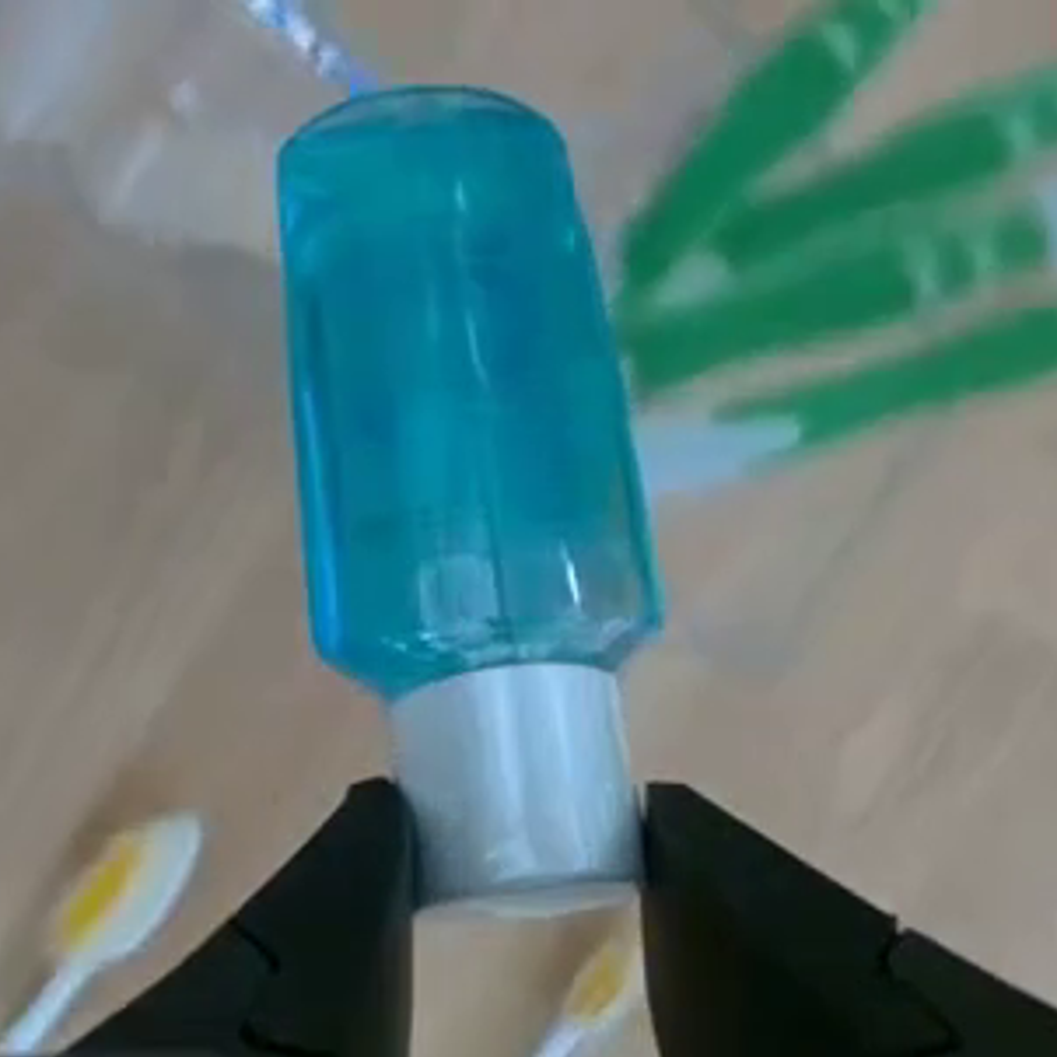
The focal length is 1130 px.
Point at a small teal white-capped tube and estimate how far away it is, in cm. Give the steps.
Pixel: (481, 554)
Opposite edges: (399, 94), (536, 912)
Size in pixels = √((536 - 399)² + (912 - 94)²) = 829 px
Physical size ≈ 8.0 cm
Depth = focal length × physical size / size in pixels = 1130 × 8.0 / 829 = 10.9 cm
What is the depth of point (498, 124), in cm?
11.3
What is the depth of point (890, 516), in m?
0.256
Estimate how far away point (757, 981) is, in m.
0.073
